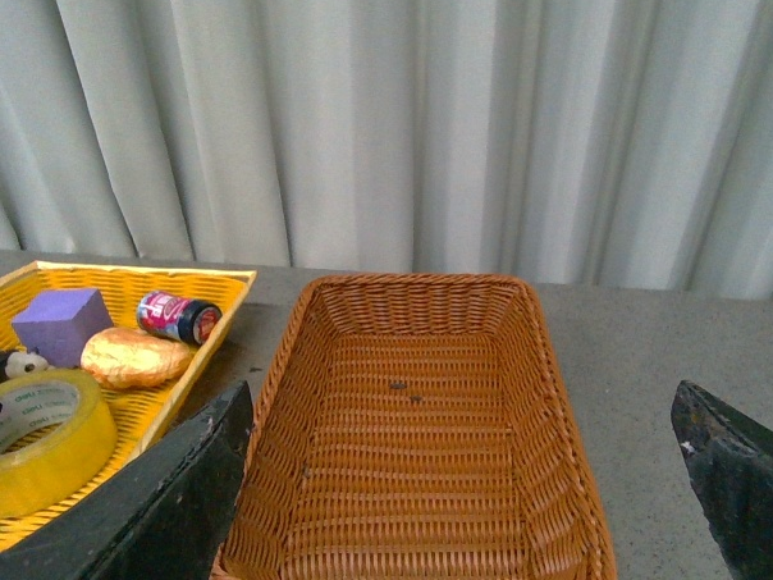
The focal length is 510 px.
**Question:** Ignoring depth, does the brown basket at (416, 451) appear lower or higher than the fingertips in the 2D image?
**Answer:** Lower.

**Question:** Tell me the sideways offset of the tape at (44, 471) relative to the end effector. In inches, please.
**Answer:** 11.0 inches to the left.

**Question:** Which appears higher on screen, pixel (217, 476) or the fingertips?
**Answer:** The fingertips.

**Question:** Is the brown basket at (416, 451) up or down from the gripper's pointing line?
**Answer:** Down.

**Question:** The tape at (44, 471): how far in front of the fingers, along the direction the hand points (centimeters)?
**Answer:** 17.5 centimeters.

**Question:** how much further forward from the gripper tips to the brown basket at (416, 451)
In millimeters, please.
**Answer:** 221 millimeters.

